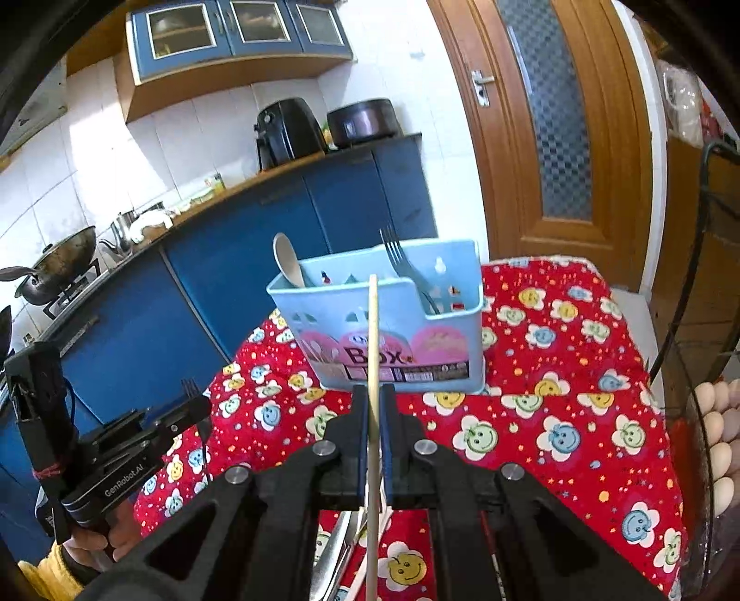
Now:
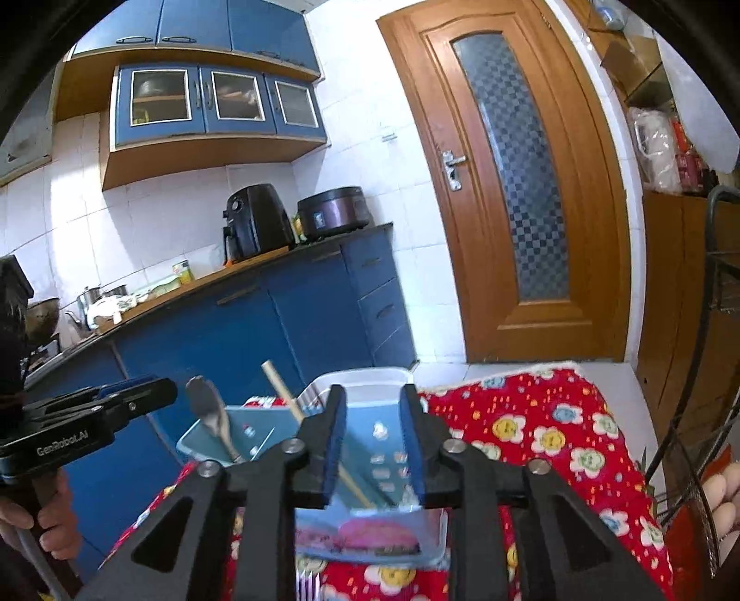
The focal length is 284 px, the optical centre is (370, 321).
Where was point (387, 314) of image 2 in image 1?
[415, 218]
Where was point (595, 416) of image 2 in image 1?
[603, 299]
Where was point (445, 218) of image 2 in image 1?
[473, 131]
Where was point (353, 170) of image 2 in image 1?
[380, 83]
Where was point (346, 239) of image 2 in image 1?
[377, 146]
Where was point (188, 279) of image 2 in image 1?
[222, 189]
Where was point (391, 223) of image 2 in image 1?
[420, 133]
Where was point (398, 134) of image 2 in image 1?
[426, 51]
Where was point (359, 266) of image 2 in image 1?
[390, 171]
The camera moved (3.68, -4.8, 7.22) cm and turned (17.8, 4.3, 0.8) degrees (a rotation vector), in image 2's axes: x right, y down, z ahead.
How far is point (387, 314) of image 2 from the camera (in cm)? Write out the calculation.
In image 1: (415, 218)
Lens distortion: small
Without the rotation = (415, 218) rotated by (-17.8, -4.3, -0.8) degrees = (390, 310)
Parallax in y = 310 - 314 = -4 px, too small to triangulate
Depth ≈ 134.6 cm
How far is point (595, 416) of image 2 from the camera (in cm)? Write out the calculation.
In image 1: (603, 299)
Lens distortion: too large to triangulate
Depth ≈ 23.0 cm
